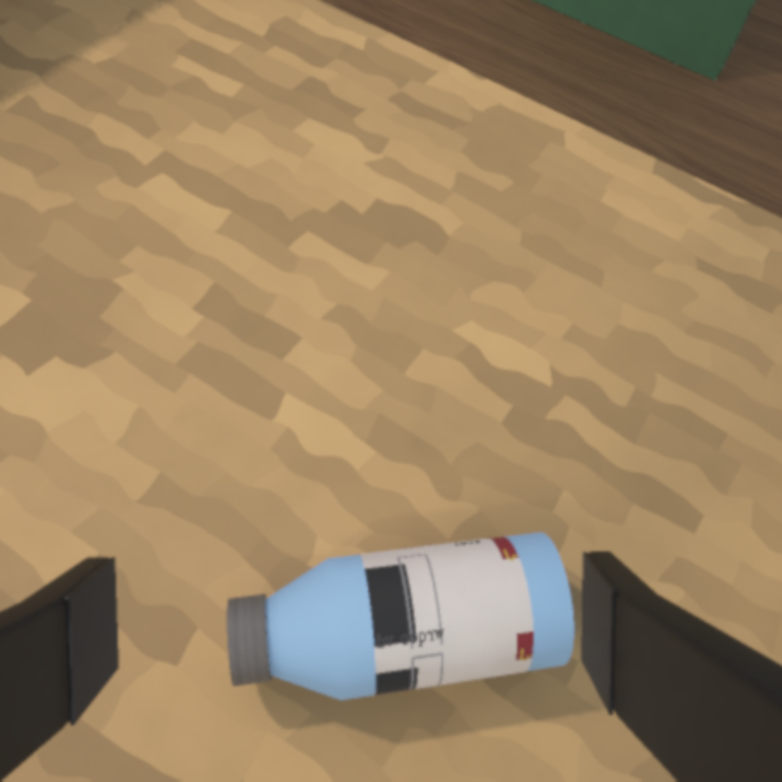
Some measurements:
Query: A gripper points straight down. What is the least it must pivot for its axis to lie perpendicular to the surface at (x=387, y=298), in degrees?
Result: Approximately 0°.
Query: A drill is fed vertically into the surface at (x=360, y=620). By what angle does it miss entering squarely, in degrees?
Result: Approximately 12°.
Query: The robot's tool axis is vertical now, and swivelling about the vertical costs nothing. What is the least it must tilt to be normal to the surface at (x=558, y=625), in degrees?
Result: Approximately 39°.
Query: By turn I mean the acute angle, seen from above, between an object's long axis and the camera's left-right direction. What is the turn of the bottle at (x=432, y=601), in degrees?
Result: Approximately 8°.
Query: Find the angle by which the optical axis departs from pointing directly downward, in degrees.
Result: Approximately 33°.
